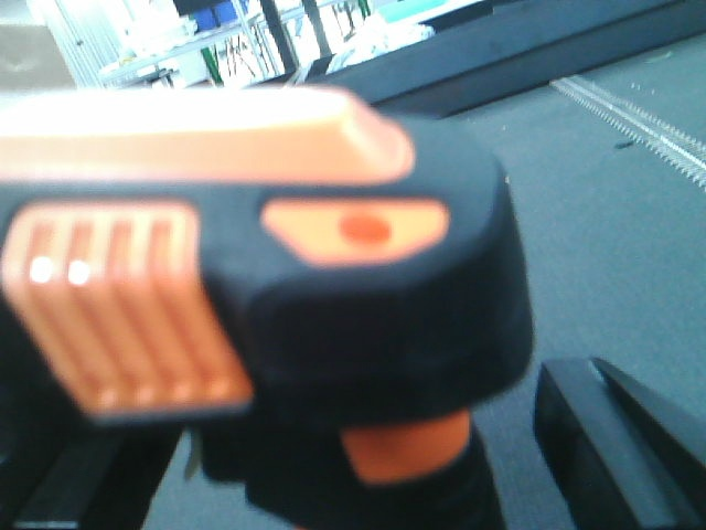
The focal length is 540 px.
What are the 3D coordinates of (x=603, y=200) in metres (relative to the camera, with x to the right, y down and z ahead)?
(0.167, -0.033, 0.364)

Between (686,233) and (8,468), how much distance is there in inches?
13.00

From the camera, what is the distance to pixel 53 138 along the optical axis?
3.07 inches

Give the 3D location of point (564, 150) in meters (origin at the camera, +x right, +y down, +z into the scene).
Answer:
(0.174, -0.082, 0.451)

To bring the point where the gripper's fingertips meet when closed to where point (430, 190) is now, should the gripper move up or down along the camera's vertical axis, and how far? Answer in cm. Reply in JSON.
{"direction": "up", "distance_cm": 3.8}

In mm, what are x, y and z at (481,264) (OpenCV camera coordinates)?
(16, 2, 69)

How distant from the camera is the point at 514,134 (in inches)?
20.31

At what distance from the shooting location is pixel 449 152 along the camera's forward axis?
76 millimetres

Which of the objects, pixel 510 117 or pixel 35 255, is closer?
pixel 35 255

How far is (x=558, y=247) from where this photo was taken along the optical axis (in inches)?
13.21

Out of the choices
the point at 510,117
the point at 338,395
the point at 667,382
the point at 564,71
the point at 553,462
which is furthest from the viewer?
the point at 564,71

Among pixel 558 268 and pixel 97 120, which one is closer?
pixel 97 120

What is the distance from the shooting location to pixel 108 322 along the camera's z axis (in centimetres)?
6.6

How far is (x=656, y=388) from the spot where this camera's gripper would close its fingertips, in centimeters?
16.8

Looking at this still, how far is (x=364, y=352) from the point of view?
6.2 centimetres

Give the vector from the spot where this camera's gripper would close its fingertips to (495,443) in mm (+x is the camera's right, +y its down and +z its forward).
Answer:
(60, 51, 109)

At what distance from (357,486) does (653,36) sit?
0.640 metres

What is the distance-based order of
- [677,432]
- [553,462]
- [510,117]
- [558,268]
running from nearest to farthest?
[677,432]
[553,462]
[558,268]
[510,117]

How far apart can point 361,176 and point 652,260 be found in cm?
27.4

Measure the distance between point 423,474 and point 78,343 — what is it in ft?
0.179

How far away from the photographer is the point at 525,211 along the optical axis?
1.269 ft

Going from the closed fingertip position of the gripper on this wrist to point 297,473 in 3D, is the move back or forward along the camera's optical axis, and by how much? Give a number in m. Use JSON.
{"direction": "back", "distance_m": 0.030}

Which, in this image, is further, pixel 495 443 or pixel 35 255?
pixel 495 443

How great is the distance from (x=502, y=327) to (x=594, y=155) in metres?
0.395

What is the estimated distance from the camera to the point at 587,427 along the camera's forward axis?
10.0cm

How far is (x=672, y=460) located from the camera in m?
0.080
